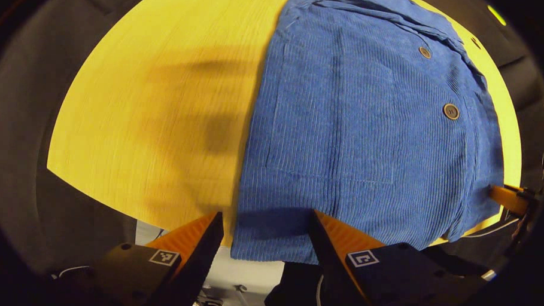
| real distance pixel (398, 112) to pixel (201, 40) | 0.234 m |
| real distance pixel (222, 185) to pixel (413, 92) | 0.237 m |
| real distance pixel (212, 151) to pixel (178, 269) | 0.112 m |
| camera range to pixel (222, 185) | 0.155 m |
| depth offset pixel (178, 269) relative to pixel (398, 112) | -0.098 m |
